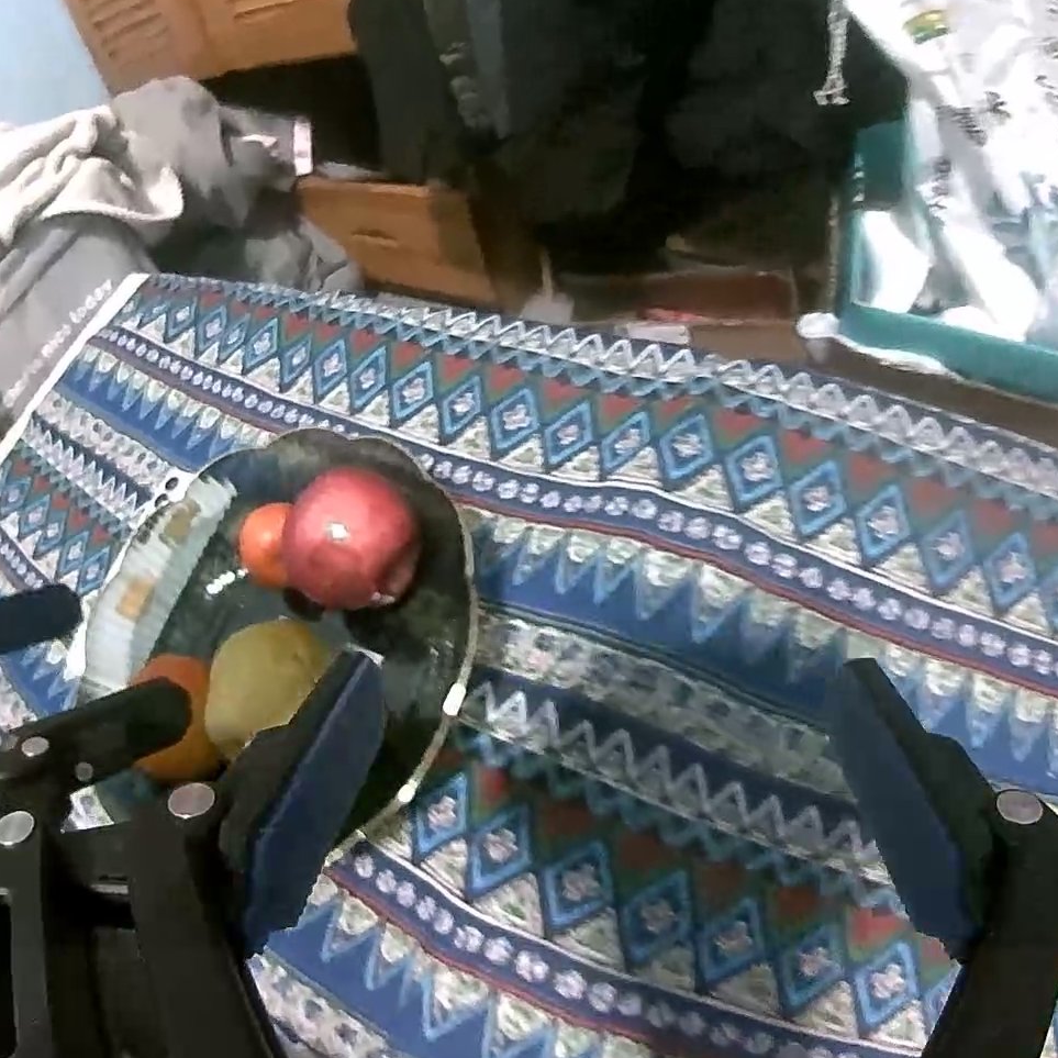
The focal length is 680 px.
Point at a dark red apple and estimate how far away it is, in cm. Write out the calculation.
Pixel: (354, 525)
Edge pixels: (351, 467), (351, 609)
Apparent span = 609 - 467 = 142 px
True span: about 6.6 cm
Distance = focal length * true span / apparent span = 680 * 6.6 / 142 = 31.6 cm
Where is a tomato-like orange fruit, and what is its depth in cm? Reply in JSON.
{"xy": [262, 530], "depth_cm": 32.9}
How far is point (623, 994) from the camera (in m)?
0.210
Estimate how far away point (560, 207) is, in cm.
54.7
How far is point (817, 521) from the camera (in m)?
0.316
